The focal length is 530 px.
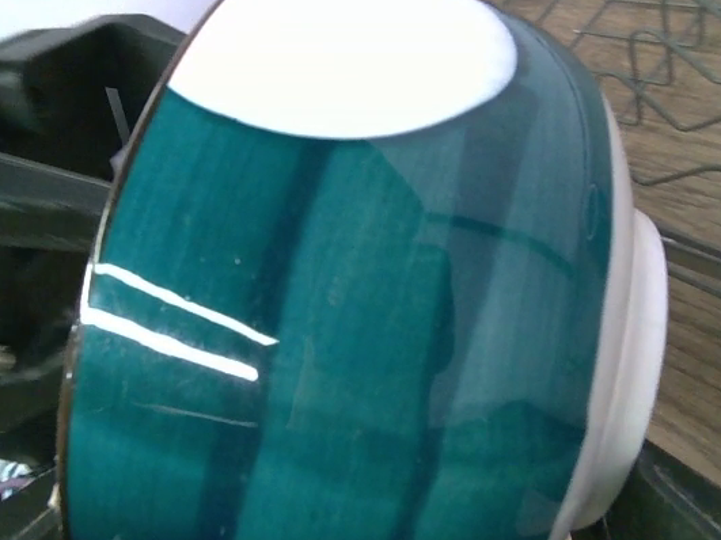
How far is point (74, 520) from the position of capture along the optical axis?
2.28 inches

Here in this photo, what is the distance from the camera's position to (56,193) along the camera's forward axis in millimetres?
98

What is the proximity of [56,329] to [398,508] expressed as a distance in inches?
4.28

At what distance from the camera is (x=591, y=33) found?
361 mm

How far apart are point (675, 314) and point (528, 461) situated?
24.1 cm

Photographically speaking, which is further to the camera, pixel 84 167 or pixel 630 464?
pixel 84 167

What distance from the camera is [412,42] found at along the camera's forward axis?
2.41 inches

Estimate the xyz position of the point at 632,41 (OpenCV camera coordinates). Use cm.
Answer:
(17.5, -14.8, 33.2)

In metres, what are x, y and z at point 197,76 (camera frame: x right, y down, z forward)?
(-0.018, -0.022, 0.059)

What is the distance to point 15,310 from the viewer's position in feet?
0.392

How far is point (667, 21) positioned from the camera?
329 mm

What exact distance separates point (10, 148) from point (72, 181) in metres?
0.065

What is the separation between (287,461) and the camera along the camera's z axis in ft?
0.175

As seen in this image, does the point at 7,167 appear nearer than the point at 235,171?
No

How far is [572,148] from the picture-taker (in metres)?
0.060

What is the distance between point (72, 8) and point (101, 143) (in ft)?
1.716

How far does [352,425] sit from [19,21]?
68.0cm

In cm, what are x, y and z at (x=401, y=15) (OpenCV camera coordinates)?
(0.5, -3.1, 6.3)

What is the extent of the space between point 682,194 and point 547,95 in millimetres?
265

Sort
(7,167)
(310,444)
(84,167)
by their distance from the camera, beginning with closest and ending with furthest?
(310,444) → (7,167) → (84,167)

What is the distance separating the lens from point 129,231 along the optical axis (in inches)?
2.14

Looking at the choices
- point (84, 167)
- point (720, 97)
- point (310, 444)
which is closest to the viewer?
point (310, 444)

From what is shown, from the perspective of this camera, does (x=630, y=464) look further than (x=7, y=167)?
No
